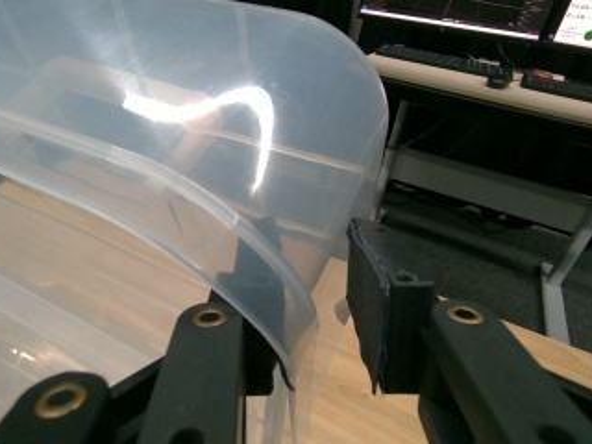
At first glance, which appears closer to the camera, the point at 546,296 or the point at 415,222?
the point at 546,296

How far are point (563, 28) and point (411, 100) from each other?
2.066 ft

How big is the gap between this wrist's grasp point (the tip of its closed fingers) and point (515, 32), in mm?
1578

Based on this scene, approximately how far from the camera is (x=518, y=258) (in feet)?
5.944

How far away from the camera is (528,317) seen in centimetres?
148.5

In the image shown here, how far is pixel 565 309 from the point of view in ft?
5.114

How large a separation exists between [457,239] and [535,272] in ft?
1.088

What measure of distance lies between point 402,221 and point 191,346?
1.944m

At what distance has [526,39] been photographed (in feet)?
4.453

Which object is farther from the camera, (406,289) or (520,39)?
(520,39)

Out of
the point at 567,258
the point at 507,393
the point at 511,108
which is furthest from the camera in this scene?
the point at 567,258

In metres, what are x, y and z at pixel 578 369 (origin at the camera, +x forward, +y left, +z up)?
(0.430, -0.294, -0.154)

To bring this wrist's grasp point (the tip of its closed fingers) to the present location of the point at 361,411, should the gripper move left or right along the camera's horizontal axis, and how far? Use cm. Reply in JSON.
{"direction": "right", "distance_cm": 5.2}

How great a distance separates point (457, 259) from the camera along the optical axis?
172.7 cm

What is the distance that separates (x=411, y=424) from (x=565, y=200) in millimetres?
1528

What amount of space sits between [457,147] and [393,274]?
6.225 ft

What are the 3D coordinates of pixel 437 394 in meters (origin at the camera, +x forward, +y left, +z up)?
(0.071, -0.025, -0.030)

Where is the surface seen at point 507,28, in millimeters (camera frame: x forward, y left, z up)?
(1369, -708, 649)

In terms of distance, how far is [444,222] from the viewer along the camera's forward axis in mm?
1983

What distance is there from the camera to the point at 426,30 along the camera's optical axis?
4.902 ft

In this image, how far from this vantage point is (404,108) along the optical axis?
160.7 cm

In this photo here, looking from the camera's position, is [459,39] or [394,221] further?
[394,221]

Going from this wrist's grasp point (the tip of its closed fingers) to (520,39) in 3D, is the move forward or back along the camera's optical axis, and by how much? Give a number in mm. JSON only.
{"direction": "forward", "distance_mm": 1250}

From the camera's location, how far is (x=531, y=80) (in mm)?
1207

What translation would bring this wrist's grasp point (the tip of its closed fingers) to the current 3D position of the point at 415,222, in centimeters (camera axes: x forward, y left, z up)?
(183.2, -56.3, 0.2)

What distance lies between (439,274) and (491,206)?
1.158 ft

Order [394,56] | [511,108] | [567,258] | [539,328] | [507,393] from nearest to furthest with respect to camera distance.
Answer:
[507,393], [511,108], [394,56], [539,328], [567,258]
